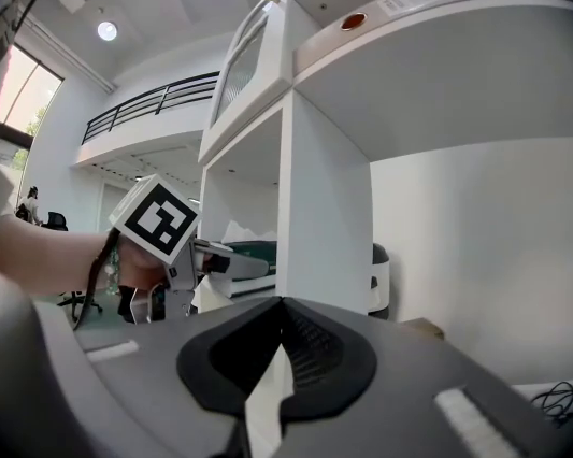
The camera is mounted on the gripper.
camera to the point at x=188, y=133 longer than camera to the point at x=297, y=277? (Y/N)
Y.
Checking: how far is the point at x=315, y=87 from my camera right now?
13.2 cm, roughly.
Find the real distance, not the image one, between the point at x=210, y=90 and the point at x=194, y=255.
It comes to 309.0 cm.
Am I right that the point at x=241, y=175 is closer to the camera than the point at x=210, y=90, or not? (Y/N)
Y.
camera to the point at x=194, y=255 distance pls
Looks like 16.4 cm.
What is the Euclidean distance between the point at x=297, y=277 and the point at x=306, y=251?
It comes to 2.6 cm.
the point at x=306, y=251 further than 25 cm from cam
(Y/N)
N.
